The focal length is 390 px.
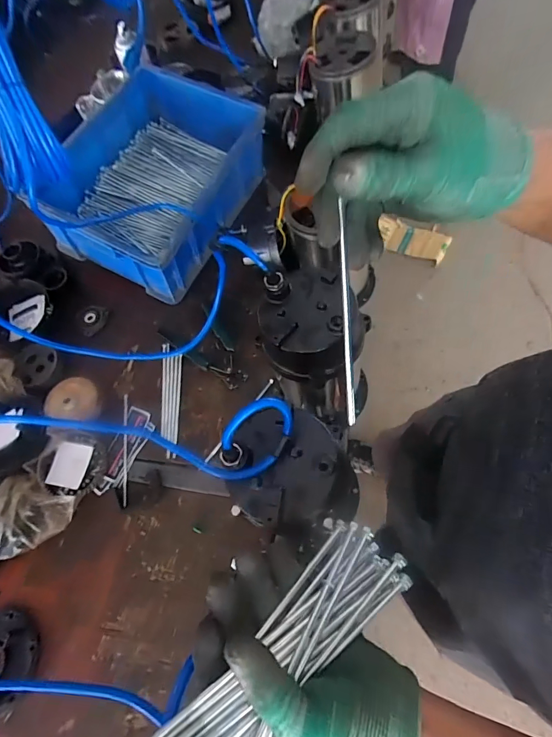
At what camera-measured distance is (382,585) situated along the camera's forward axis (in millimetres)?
285

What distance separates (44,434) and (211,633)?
49.9cm

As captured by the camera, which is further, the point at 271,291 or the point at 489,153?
the point at 271,291

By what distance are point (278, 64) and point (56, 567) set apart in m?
1.052

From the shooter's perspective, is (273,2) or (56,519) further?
(273,2)

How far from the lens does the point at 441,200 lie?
24.7cm

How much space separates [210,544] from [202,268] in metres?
0.504

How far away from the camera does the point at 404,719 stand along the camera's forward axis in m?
0.228

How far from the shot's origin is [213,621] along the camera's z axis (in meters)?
0.252

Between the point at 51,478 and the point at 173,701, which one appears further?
the point at 51,478

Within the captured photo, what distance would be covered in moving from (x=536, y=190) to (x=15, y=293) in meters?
0.843

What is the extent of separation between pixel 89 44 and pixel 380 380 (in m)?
1.425

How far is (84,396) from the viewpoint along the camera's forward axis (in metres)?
0.653

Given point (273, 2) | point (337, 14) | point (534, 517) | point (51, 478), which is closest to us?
point (534, 517)

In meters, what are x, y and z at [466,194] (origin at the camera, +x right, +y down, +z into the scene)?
(0.116, -0.105, 0.242)

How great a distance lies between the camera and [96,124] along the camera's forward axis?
77.2 cm

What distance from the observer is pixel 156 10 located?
1063 mm

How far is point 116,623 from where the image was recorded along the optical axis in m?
0.537

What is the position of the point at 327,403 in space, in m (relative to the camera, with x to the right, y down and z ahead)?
(0.080, 0.055, 0.609)

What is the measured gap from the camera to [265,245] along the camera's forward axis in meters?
0.664

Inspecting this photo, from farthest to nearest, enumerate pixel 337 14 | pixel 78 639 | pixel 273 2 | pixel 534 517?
1. pixel 273 2
2. pixel 337 14
3. pixel 78 639
4. pixel 534 517

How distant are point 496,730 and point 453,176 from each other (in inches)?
14.03

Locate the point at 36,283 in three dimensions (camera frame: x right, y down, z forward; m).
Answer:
(-0.459, -0.162, 0.754)
